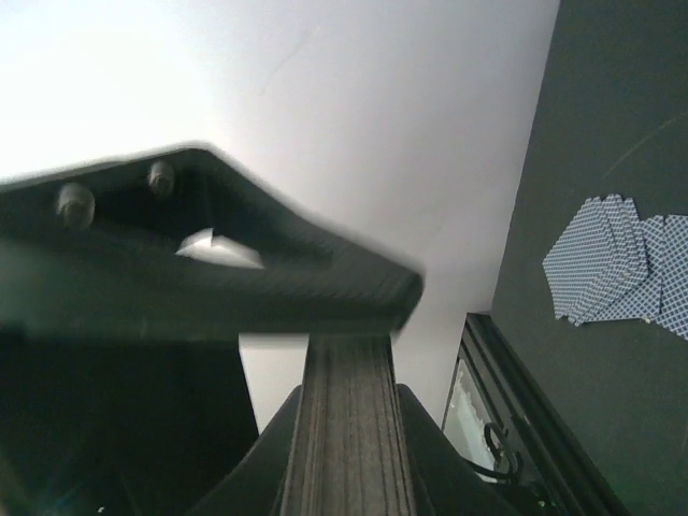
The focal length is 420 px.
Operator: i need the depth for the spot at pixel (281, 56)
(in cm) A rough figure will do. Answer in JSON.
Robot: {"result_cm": 52}
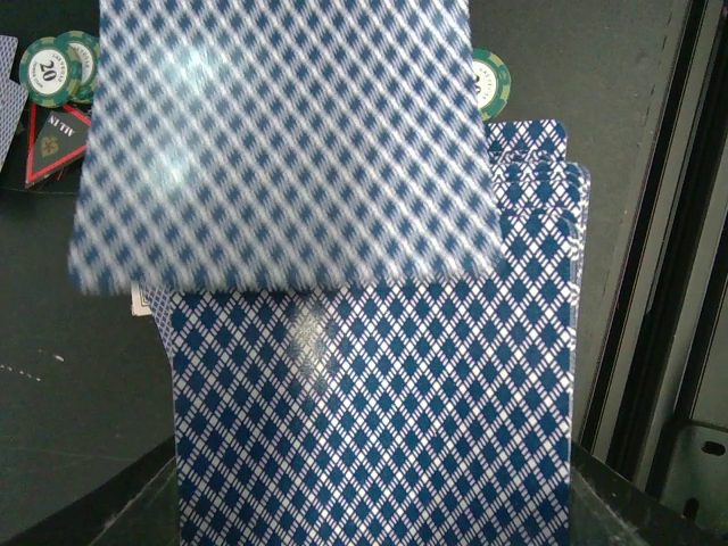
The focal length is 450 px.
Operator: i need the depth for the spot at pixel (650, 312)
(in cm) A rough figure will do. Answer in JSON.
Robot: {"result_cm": 25}
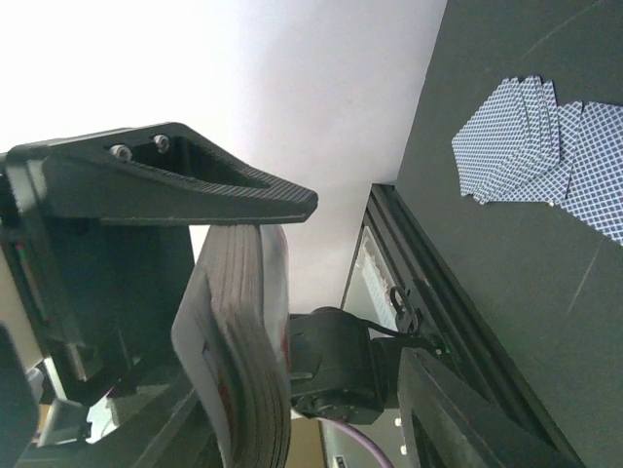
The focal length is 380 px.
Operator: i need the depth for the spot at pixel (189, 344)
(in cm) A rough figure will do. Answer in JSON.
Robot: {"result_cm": 7}
